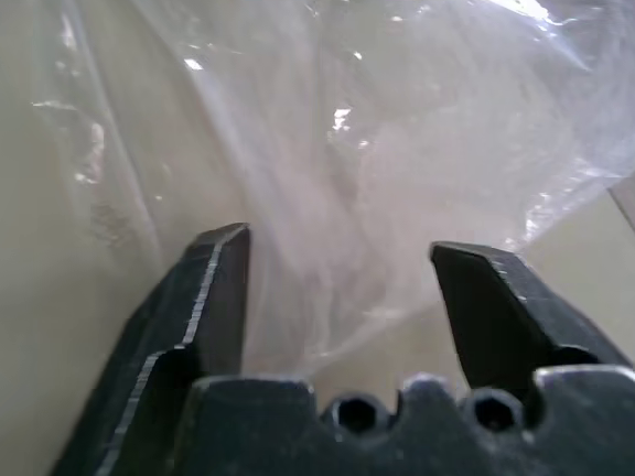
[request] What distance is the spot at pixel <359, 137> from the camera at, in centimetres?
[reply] 13.7cm from the camera.
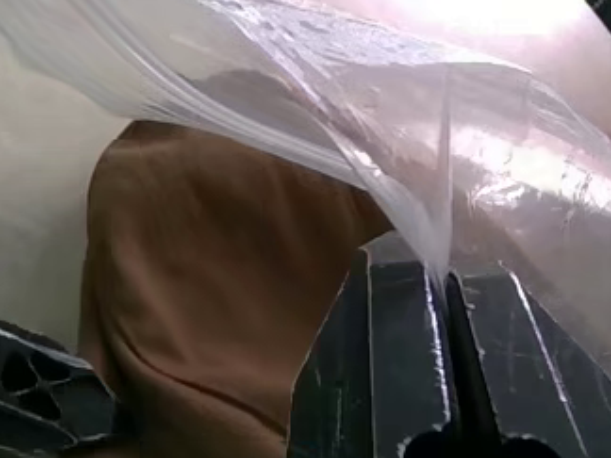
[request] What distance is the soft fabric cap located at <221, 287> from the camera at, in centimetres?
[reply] 21.2cm from the camera.
